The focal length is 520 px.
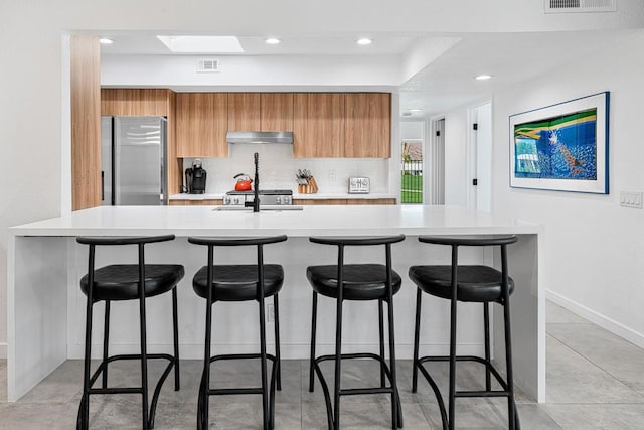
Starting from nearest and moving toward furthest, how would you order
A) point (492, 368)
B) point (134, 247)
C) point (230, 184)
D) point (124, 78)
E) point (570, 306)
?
point (492, 368) < point (134, 247) < point (570, 306) < point (124, 78) < point (230, 184)

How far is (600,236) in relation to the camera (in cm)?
407

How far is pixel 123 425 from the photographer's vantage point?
7.95 feet

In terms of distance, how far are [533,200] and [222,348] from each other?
11.4 feet

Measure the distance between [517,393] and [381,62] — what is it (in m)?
3.93

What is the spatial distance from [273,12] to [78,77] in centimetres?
159

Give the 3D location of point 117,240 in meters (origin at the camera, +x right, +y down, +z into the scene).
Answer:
(-0.89, 0.11, 2.28)

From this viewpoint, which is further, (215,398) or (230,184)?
(230,184)

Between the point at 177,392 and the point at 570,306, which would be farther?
the point at 570,306

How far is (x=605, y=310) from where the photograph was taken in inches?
157

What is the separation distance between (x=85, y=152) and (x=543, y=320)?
3394 millimetres

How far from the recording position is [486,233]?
259cm

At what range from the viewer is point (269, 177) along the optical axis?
260 inches

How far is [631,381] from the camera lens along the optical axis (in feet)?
9.68

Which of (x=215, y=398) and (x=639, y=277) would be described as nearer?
(x=215, y=398)

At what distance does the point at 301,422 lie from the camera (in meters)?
2.44

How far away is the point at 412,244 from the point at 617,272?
5.83ft

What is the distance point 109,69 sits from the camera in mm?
5590

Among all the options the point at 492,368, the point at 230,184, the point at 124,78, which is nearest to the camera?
the point at 492,368

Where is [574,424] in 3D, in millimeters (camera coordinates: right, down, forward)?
(1166, 968, 2422)

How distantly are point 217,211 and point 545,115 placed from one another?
10.4 feet

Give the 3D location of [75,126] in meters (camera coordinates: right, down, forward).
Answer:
(-1.80, -0.65, 3.83)

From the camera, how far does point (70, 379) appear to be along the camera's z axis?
2932 mm
